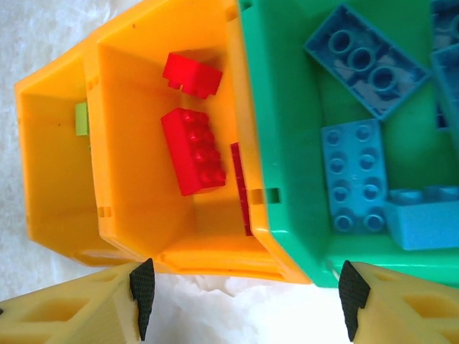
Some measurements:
If the photo were mistakenly rotated 180 degrees and then flipped top-to-bottom, which side of centre would the lime green lego seen at (81, 107) be on, left or right?
Answer: Right
To touch the red lego seen at (195, 156) and then the lime green lego seen at (81, 107), should the gripper travel to the right or left?
Answer: Left
